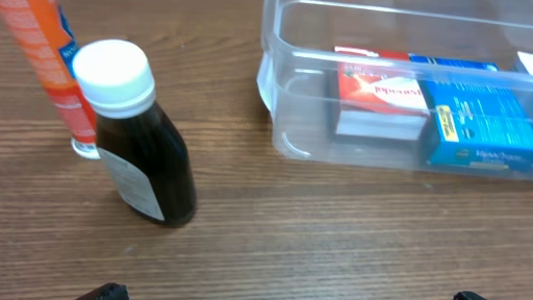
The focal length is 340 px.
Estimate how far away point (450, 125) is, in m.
0.245
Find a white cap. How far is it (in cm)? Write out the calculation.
Position in the image: (110, 65)
Opposite edges: (102, 41), (127, 117)
Span in pixels = sqrt((127 - 102)^2 + (117 - 41)^2) = 80 px
Real span: about 3.4 cm
Distance from the camera = focal length * real span / span in pixels = 340 * 3.4 / 80 = 14.4 cm
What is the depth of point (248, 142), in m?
0.269
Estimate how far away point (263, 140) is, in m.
0.271
